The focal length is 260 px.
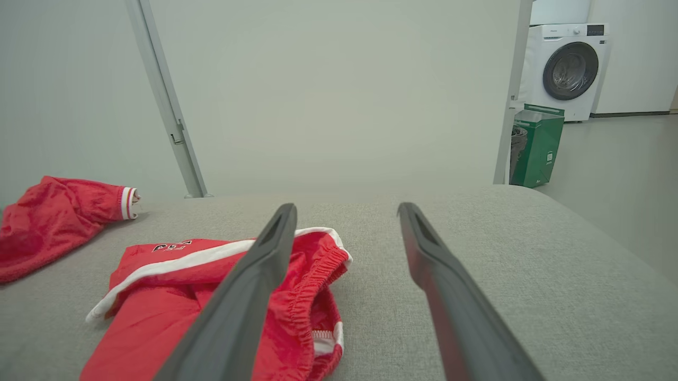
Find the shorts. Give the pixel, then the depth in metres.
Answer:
(159, 306), 0.219 metres

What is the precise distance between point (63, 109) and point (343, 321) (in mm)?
1096

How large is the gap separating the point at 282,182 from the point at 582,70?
9.628ft

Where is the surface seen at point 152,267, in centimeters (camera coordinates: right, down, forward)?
(-17.7, 7.5, 24.5)

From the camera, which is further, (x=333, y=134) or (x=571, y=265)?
(x=333, y=134)

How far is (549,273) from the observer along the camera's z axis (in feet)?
0.908

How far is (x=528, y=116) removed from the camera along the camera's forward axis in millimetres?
1137

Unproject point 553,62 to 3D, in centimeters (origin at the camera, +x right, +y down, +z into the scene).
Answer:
(190.0, -112.6, 221.4)

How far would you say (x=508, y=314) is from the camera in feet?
0.774

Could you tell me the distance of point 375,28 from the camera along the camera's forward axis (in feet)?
2.050

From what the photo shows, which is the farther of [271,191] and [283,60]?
[271,191]

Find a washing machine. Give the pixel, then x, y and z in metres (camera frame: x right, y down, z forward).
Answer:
(569, 69), at (2.061, -1.076, 2.226)

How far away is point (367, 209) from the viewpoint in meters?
0.421

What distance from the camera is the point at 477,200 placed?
17.10 inches

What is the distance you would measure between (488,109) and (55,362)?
0.885m

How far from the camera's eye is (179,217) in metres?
0.451

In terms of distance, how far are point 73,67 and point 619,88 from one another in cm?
384.0

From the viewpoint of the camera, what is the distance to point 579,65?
86.82 inches

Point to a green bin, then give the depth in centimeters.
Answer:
[537,145], 112.6 centimeters

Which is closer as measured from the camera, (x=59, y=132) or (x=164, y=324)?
(x=164, y=324)
